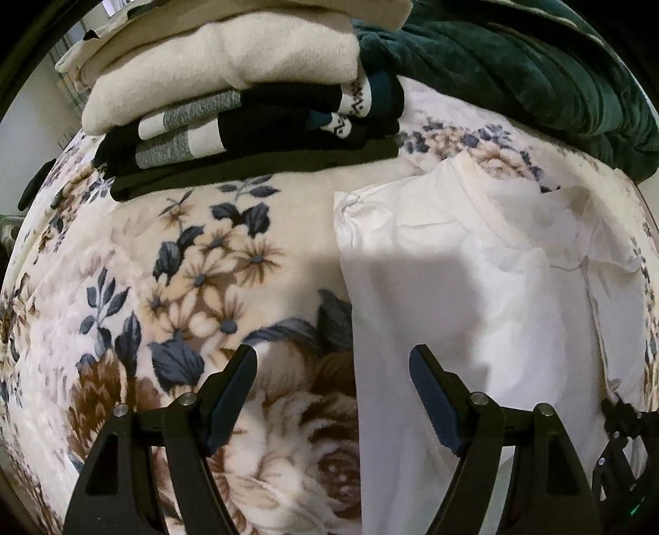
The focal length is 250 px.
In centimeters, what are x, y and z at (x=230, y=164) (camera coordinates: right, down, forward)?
(-9.5, -10.9, 20.7)

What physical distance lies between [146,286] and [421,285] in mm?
220

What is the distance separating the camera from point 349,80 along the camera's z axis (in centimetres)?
14.3

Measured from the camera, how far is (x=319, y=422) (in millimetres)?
138

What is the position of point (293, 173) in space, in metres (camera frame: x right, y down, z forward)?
(-0.036, -0.099, 0.217)

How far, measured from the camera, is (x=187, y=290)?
0.567 ft

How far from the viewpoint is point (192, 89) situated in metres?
0.130

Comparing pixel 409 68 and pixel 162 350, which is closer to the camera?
pixel 162 350

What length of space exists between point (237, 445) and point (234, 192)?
0.207m

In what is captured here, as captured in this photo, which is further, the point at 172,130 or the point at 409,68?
the point at 409,68

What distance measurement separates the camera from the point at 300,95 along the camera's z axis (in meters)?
0.152

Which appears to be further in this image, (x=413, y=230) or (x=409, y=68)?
(x=409, y=68)

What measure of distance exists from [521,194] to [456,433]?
9.85 inches

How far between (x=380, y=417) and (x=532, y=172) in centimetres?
31.0

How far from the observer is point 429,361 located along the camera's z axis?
0.313ft

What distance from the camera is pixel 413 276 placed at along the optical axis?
172mm

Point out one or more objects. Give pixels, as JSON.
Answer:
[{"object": "white cotton T-shirt", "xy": [474, 288]}, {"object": "dark green velvet quilt", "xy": [536, 74]}]

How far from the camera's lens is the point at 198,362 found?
0.500 ft
